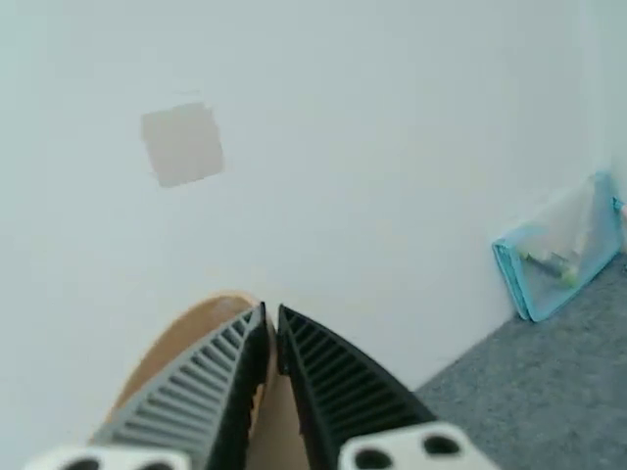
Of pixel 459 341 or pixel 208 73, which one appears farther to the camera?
pixel 459 341

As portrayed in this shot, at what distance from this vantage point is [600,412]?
0.361 meters

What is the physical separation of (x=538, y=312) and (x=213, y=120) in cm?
37.8

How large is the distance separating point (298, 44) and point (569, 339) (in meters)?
0.367

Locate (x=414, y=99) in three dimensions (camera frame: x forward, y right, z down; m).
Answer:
(0.449, 0.110, -0.134)

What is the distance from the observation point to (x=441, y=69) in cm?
45.4

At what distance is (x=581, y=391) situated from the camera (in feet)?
1.241

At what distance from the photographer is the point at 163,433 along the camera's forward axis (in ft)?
0.261

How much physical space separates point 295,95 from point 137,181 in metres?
0.153

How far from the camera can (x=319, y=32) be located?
15.28 inches

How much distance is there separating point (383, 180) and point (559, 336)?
0.224 m

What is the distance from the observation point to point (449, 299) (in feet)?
1.750

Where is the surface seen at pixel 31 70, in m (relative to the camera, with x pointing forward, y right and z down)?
(0.305, -0.186, -0.111)

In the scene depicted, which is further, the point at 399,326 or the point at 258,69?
the point at 399,326

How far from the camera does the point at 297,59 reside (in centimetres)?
38.5

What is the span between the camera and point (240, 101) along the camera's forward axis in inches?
14.74
